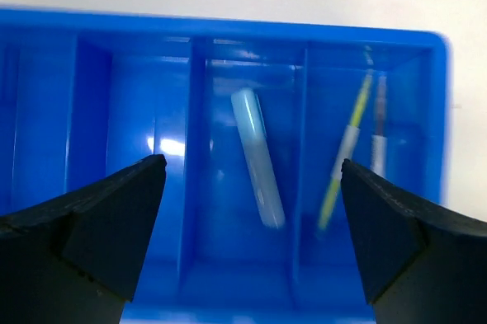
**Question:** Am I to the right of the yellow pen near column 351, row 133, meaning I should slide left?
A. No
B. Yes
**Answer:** A. No

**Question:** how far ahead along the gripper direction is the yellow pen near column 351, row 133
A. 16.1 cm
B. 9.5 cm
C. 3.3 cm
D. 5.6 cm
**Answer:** B. 9.5 cm

